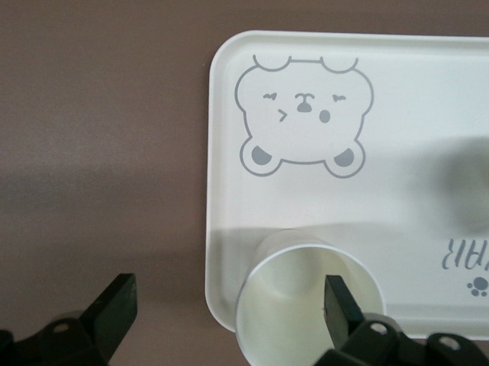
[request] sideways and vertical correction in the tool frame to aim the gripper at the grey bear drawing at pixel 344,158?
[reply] It's 8.1 centimetres to the right and 6.5 centimetres up.
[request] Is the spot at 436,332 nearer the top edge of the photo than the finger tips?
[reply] No.
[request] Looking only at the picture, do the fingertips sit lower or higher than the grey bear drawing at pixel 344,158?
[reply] The fingertips are lower in the picture.
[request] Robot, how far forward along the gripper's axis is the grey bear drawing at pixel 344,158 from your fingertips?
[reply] 8.4 centimetres forward.
